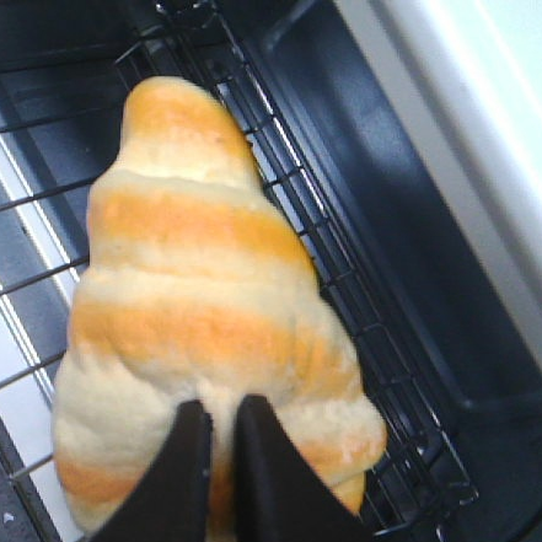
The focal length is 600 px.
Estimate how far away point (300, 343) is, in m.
0.12
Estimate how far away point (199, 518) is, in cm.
7.7
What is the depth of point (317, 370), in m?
0.13
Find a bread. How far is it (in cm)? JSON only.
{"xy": [197, 304], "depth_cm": 11.6}
